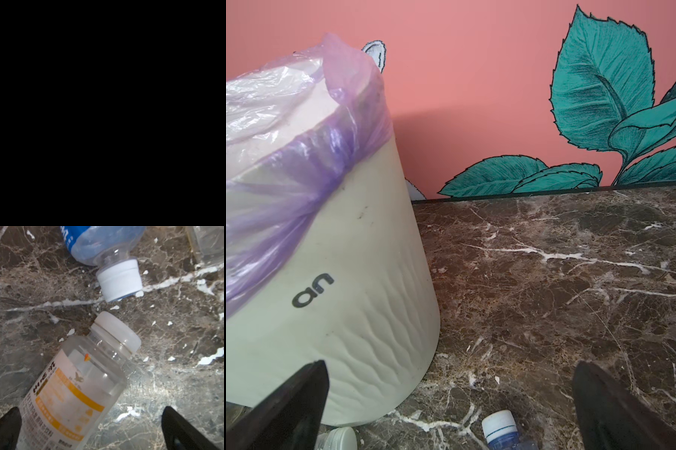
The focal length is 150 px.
Prompt: After going 2.2 cm forward, am I still short of the blue-labelled bottle at (102, 228)? Reply YES or NO.
Response: YES.

Prompt: How far is the white-and-yellow labelled bottle at (72, 392) from the fingertips, broken down into sideways, up-down and forward-back?
Response: 1 cm left, 1 cm up and 1 cm forward.

Prompt: Should the gripper go up or down in the onboard camera view so it's aimed squarely at the blue-labelled bottle at (102, 228)?
Response: Up.

Prompt: how far is the blue-labelled bottle at (102, 228) off the gripper centerline, left or right?
Response: 1 cm right.

